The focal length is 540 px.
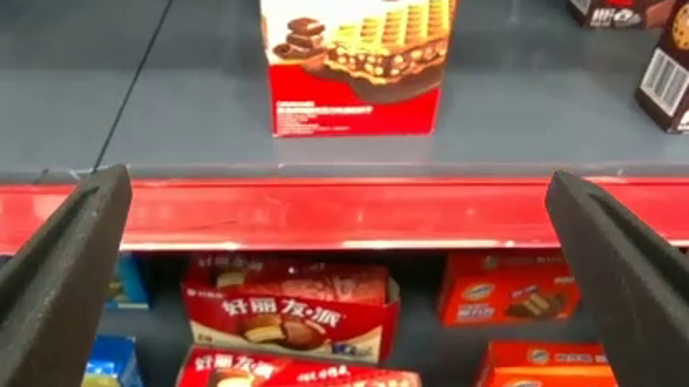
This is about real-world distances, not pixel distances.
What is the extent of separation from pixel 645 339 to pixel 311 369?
18.83 inches

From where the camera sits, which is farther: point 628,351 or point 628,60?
point 628,60

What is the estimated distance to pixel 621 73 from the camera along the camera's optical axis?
0.41 m

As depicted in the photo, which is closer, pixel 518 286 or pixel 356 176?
pixel 356 176

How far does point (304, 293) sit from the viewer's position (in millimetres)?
614

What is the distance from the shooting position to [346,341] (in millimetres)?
650

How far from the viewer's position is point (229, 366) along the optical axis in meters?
0.54

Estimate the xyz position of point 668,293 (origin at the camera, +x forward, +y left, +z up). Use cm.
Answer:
(9.1, -5.2, -1.6)

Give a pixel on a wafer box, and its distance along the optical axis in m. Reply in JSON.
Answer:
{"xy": [362, 10], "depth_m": 0.286}

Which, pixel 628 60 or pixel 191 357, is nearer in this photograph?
pixel 628 60

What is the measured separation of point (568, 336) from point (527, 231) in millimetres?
457

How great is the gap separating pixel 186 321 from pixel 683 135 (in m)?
0.57

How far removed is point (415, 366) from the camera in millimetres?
674

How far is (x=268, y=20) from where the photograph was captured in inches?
11.14

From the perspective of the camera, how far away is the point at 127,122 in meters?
0.34

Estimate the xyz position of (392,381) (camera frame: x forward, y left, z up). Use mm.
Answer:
(536, -46, -184)

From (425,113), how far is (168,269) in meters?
0.53

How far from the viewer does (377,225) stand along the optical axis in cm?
31.9
